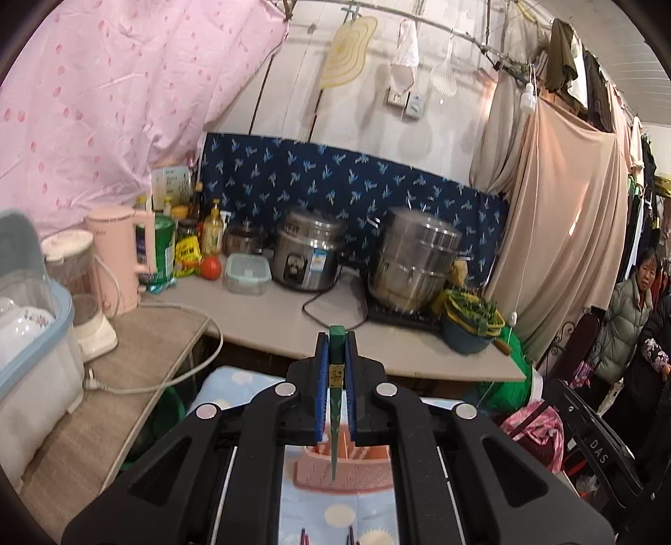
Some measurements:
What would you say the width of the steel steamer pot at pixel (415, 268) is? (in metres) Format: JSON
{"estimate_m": 0.249}
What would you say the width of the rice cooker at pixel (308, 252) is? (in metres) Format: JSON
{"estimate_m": 0.221}
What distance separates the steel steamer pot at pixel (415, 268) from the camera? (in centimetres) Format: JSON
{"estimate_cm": 76.7}
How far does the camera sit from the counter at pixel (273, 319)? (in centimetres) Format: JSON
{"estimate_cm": 71.4}
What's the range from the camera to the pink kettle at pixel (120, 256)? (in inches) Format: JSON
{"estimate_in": 17.1}
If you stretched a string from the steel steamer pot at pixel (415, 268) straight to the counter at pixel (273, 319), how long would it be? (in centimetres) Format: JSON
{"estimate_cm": 45.1}
